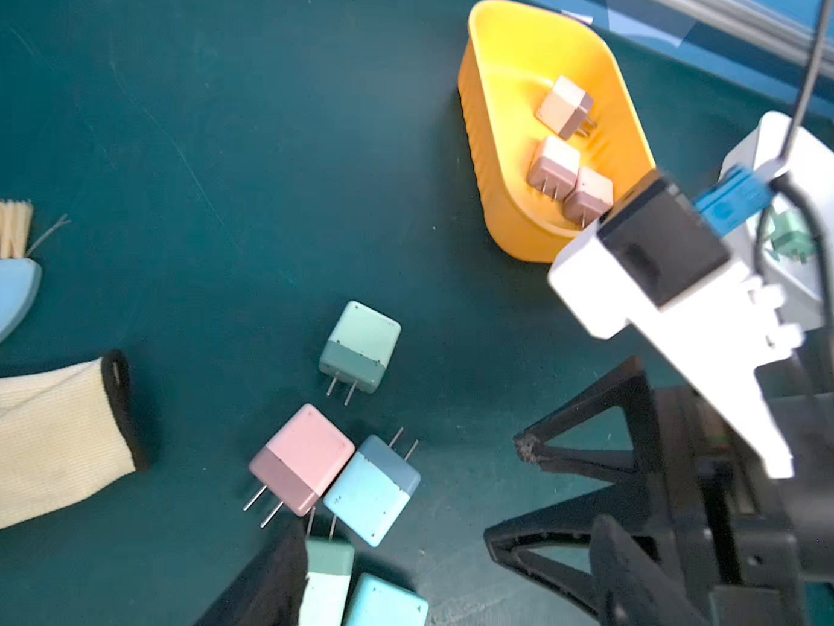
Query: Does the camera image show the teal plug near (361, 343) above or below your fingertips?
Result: Above
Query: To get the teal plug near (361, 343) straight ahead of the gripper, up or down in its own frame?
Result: Down
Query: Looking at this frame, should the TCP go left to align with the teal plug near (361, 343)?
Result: Yep
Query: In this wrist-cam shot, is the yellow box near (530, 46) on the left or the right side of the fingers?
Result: Right
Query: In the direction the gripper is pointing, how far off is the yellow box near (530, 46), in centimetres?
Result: Approx. 41.7 centimetres
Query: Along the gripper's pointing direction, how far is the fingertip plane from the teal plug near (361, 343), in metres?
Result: Approx. 0.154 metres
